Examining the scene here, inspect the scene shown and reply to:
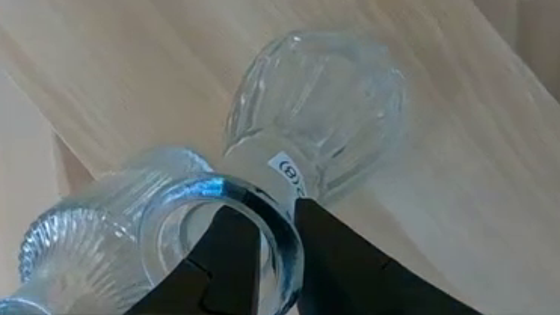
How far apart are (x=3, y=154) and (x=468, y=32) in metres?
0.290

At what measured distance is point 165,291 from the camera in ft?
0.211

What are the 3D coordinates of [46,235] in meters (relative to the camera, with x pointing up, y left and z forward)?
(-0.027, 0.080, 0.162)

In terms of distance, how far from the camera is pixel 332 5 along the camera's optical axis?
22.0cm

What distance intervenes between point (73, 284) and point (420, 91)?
6.45 inches

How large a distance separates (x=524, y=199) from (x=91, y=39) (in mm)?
221

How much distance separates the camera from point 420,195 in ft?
0.779

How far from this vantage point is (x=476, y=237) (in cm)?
23.9

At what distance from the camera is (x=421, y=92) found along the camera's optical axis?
22.5 cm

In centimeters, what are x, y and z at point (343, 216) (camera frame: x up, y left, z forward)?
(-2.9, -3.1, 24.6)

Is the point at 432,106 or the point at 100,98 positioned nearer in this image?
the point at 432,106

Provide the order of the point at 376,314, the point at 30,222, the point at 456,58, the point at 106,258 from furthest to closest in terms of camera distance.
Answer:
the point at 30,222
the point at 456,58
the point at 106,258
the point at 376,314

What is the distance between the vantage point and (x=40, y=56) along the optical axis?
0.246 meters

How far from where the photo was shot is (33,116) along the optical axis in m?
0.304

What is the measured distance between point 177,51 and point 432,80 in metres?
0.120

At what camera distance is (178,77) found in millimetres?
239

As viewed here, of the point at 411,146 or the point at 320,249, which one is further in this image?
the point at 411,146
